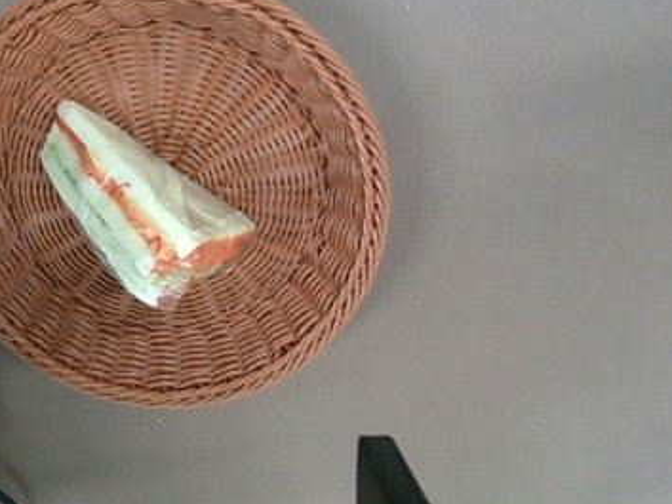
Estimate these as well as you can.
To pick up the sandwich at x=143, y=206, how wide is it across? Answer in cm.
about 7.1cm

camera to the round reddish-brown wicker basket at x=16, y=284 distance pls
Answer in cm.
about 49.2cm

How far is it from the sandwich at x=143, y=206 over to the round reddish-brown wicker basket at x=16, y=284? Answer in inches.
about 4.8in

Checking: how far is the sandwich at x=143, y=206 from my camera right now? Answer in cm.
about 43.2cm

